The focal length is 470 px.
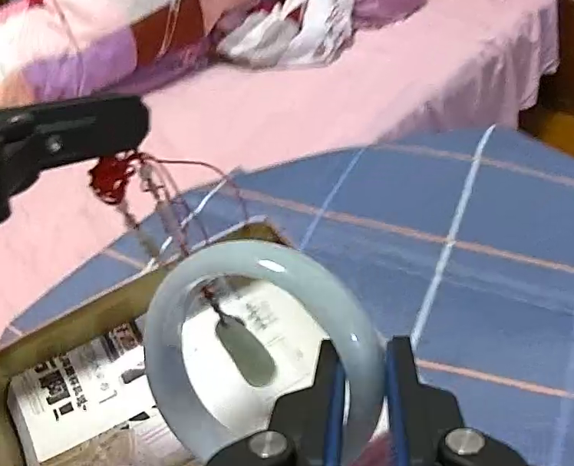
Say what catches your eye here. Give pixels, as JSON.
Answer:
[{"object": "pale translucent jade bangle", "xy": [262, 350]}, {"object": "red-knotted beaded necklace", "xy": [108, 180]}]

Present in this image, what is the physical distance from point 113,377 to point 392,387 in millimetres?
205

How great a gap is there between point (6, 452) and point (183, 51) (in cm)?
87.6

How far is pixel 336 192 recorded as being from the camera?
0.34 meters

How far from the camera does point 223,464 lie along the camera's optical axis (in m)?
0.07

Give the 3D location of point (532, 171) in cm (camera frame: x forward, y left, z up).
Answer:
(32.2, -18.6, 4.8)

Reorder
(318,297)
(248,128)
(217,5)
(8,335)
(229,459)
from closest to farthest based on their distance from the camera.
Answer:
1. (229,459)
2. (318,297)
3. (8,335)
4. (248,128)
5. (217,5)

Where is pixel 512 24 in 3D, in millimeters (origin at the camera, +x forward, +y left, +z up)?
(1022, -560, 540)

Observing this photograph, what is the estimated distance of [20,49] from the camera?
0.75 metres

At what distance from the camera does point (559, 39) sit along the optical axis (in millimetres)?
1271

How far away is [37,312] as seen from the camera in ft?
0.99

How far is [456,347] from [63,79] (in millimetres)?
834

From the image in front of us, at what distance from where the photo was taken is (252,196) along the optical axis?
353mm

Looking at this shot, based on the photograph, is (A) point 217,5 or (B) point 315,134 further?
(A) point 217,5

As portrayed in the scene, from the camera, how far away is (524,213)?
295mm

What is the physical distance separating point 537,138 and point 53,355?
1.48 m

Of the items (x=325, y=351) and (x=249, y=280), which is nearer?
(x=325, y=351)

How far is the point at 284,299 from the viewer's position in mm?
282
